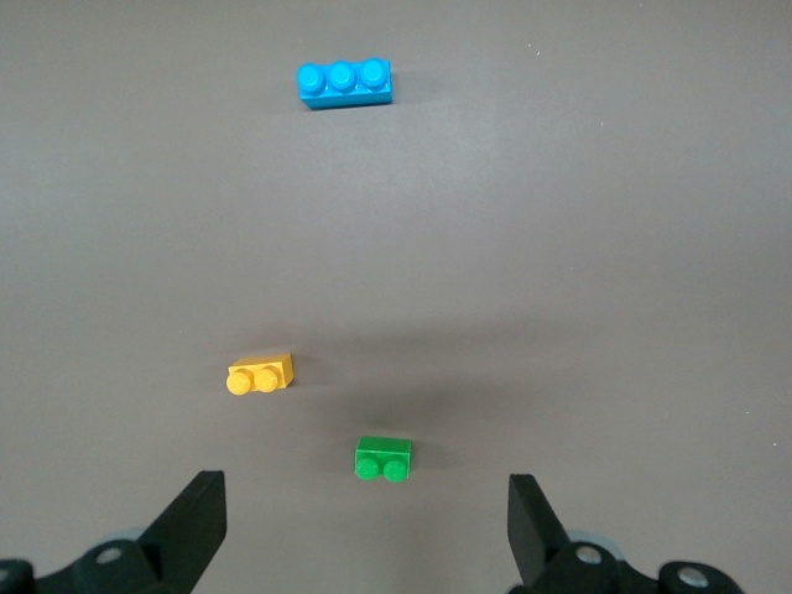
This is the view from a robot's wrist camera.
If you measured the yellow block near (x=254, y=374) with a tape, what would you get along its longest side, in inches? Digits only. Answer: 2.8
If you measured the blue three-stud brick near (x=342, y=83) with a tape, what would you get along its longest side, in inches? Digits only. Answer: 3.6
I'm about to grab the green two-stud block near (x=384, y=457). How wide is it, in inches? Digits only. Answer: 2.4
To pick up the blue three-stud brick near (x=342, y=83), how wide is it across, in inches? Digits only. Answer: 1.8
